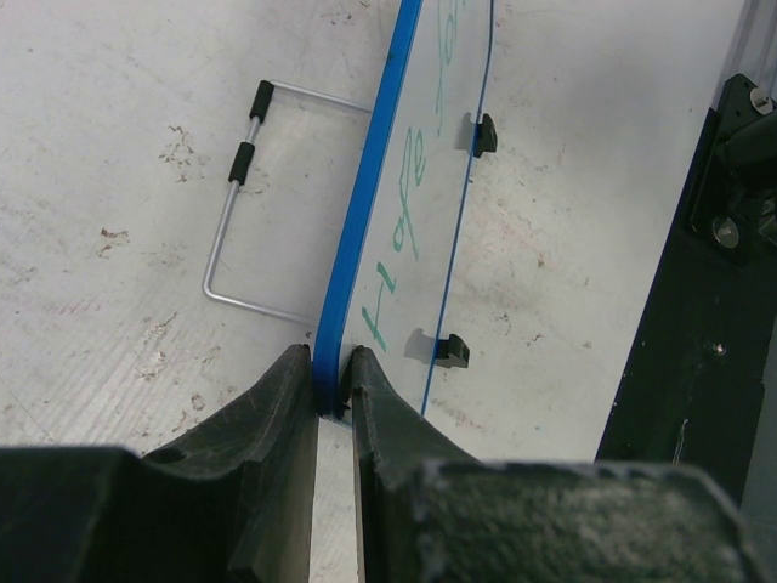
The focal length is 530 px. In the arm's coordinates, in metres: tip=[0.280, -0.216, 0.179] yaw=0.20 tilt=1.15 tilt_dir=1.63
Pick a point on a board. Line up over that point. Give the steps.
Board: pixel (383, 312)
Going straight down, the gripper lands at: (250, 393)
Offset right in the image ≈ 0.020 m
Offset up in the image ≈ 0.016 m
Image right, in the arm's axes = (cos(yaw), sin(yaw)) = (cos(0.20), sin(0.20)) = (0.980, 0.199)
Image up, in the arm's axes = (-sin(yaw), cos(yaw)) = (-0.199, 0.980)
Move = offset right × image right + offset up × image up = 0.020 × (0.980, 0.199) + 0.016 × (-0.199, 0.980) = (0.016, 0.020) m
Target = tip + move = (0.280, -0.216) + (0.016, 0.020) = (0.296, -0.196) m
Distance to move = √(0.016² + 0.020²) = 0.026 m
Lined up to begin with (within 0.02 m)? 0.026 ≥ 0.02, so no
